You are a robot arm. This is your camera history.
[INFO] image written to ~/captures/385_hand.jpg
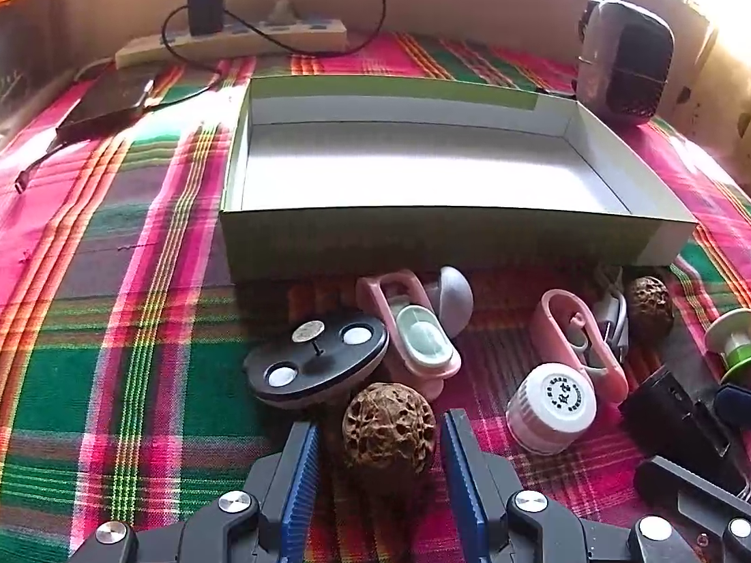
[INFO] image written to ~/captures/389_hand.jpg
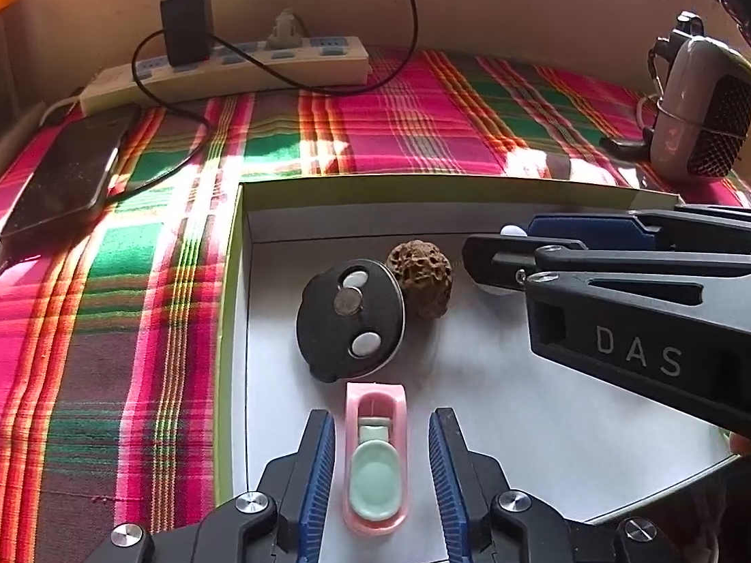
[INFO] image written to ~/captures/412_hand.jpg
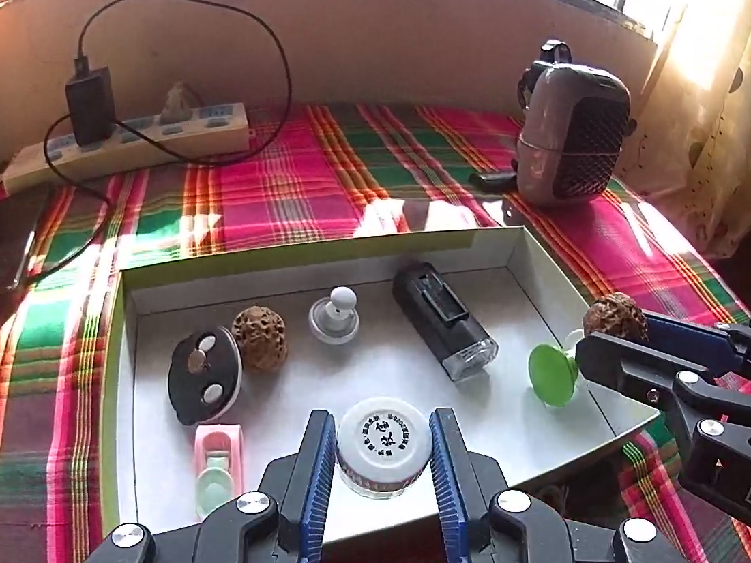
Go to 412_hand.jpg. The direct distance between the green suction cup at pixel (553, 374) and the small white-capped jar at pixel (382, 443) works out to 12 cm.
